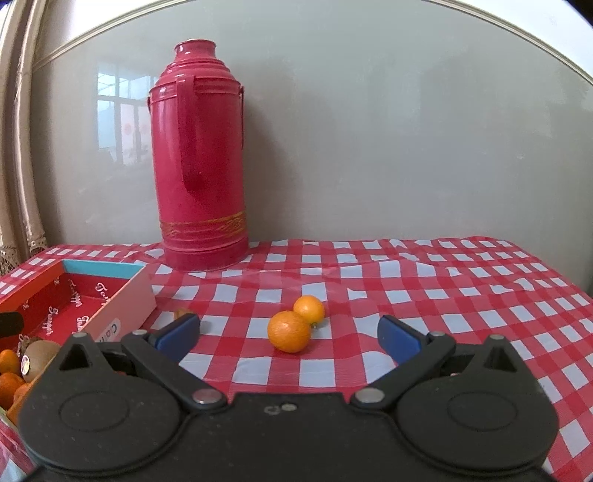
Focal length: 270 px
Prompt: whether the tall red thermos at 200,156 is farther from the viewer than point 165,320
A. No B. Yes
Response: B

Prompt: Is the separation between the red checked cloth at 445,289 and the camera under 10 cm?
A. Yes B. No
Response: B

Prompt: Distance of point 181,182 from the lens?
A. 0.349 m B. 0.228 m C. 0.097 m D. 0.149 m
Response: A

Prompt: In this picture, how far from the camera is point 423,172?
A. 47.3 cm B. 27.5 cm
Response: A

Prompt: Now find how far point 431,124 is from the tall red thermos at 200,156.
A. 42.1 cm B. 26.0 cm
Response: A

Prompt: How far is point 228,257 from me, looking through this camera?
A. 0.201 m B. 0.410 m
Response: B

